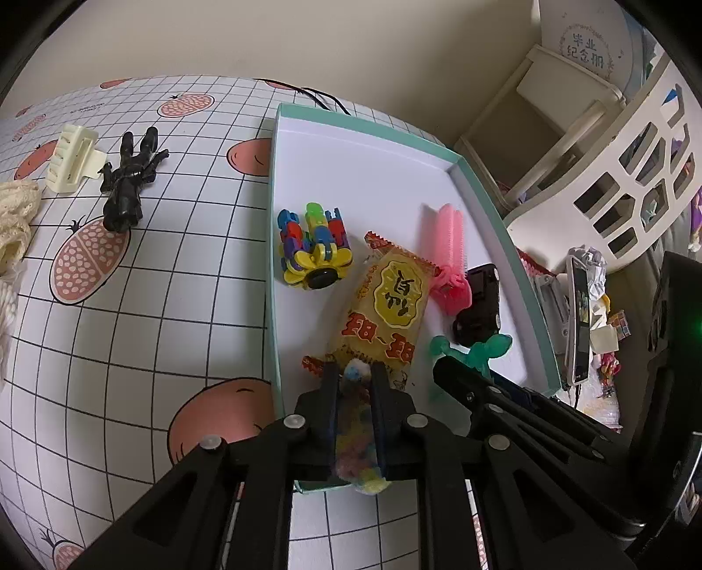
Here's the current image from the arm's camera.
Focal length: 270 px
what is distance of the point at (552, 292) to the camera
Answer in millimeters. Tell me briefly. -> The point at (552, 292) appears at a camera distance of 300 millimeters.
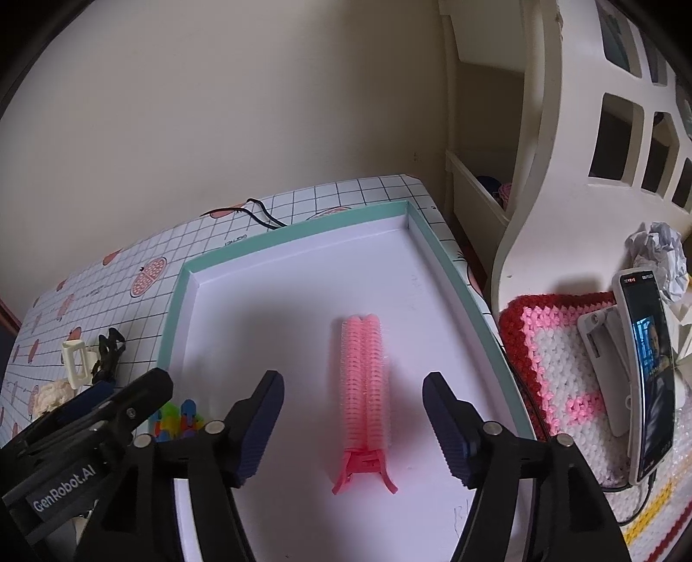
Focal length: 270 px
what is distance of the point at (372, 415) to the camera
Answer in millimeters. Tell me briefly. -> The point at (372, 415) appears at a camera distance of 129 millimeters.
